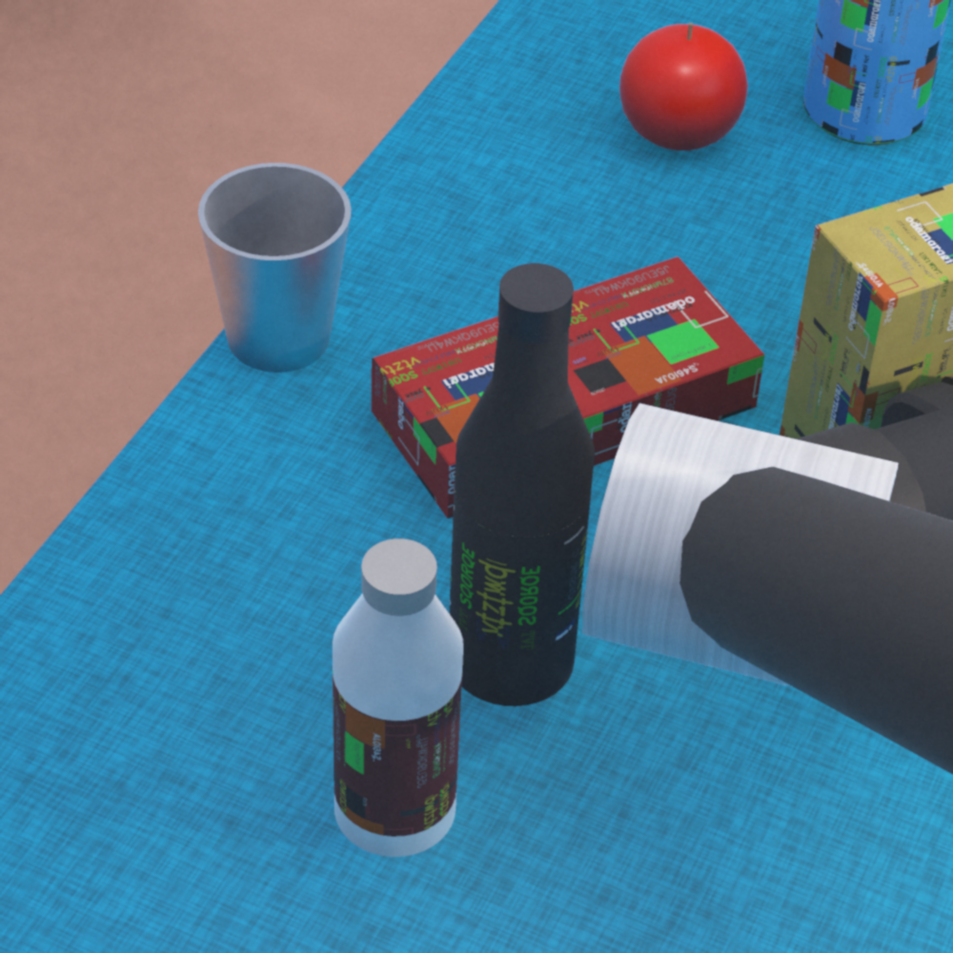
(1) Who's farther from the camera here, point (399,724) or the cup at (283,290)?
Solution: cup at (283,290)
(2) For this image, determine the depth of the bottle at (396,705). (in m)
Solution: 1.00
(3) What is the distance between the camera and point (855,29)? (in m)
Solution: 1.38
